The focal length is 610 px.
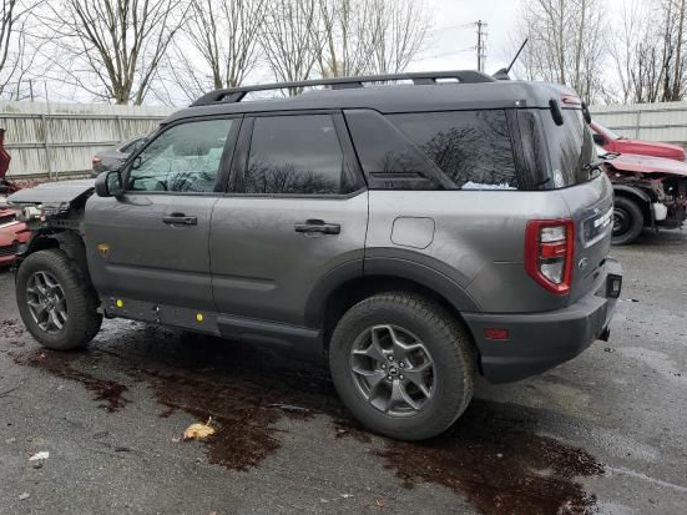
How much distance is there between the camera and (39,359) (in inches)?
184

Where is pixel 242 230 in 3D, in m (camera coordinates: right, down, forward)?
(-0.60, -0.16, 3.64)

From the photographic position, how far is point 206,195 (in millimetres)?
3869

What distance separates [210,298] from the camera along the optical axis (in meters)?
3.87

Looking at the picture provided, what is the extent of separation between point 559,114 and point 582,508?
1.88 metres

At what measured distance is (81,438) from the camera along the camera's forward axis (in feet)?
11.2

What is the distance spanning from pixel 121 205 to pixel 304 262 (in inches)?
62.3

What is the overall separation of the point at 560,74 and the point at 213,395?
31.8 metres

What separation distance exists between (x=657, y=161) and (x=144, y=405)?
307 inches

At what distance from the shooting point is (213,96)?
414cm

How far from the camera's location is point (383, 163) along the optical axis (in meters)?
3.29

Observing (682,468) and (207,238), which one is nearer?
(682,468)

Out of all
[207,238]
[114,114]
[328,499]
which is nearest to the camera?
[328,499]

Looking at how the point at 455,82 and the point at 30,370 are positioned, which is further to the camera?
the point at 30,370

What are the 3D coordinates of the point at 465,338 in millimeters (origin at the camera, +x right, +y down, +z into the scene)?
(634, 422, 3190)

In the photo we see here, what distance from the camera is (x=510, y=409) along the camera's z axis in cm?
376

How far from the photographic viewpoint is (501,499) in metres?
2.82

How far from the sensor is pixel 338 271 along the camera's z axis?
10.9 ft

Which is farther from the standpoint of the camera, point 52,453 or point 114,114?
point 114,114

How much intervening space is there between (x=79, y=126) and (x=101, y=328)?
13121mm

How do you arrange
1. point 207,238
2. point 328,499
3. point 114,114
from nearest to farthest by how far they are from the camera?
point 328,499, point 207,238, point 114,114

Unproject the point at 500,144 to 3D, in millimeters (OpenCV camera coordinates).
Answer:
(771, -557, 3042)

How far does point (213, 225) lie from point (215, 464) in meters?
1.42
